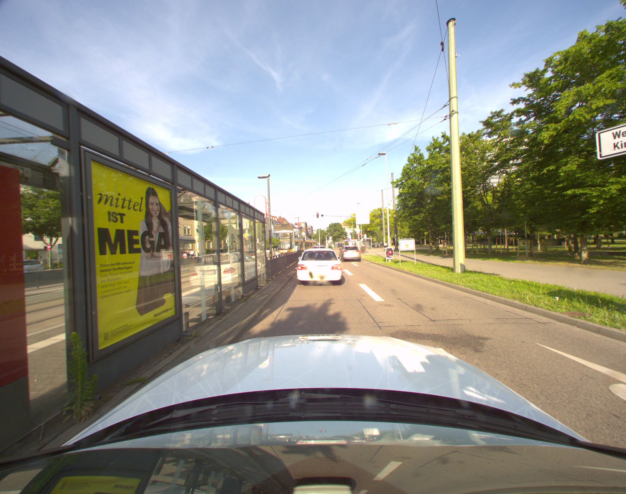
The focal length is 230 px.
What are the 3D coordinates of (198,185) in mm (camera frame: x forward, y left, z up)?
(4101, 2074, 1037)

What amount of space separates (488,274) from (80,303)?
1155 centimetres

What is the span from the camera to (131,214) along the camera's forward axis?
8.47 feet

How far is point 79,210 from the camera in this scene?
204cm

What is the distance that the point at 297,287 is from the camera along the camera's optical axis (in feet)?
29.2

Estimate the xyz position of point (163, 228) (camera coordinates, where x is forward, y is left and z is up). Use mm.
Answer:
(3109, 2041, 222)

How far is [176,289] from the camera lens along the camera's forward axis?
10.8 ft

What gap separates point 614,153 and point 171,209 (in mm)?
7421

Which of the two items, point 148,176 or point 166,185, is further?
point 166,185

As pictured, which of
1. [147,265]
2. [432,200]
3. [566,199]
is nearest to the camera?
[147,265]

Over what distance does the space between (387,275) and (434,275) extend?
2.30m

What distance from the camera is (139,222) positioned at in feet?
8.87

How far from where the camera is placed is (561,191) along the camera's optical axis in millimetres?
10208

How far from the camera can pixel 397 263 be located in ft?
55.1

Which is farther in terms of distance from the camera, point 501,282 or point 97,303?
point 501,282

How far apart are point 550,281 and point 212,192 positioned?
1018 centimetres

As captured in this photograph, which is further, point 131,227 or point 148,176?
point 148,176

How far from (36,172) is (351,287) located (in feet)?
25.5

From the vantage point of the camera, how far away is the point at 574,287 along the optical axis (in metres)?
6.45

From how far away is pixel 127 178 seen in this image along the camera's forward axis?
255 centimetres

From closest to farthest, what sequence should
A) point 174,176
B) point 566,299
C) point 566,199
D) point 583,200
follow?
point 174,176
point 566,299
point 583,200
point 566,199

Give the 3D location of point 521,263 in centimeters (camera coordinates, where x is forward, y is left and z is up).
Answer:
(1204, -1050, -92)

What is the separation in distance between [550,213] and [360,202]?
3107 cm
